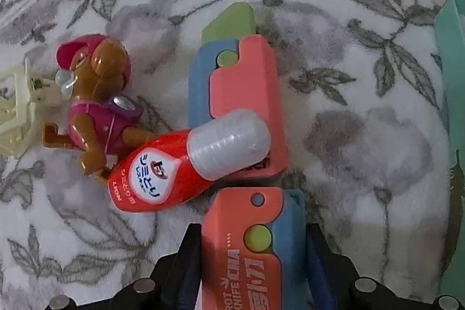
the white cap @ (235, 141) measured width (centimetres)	1.8
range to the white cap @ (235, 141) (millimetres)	89
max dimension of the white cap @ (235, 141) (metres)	0.027
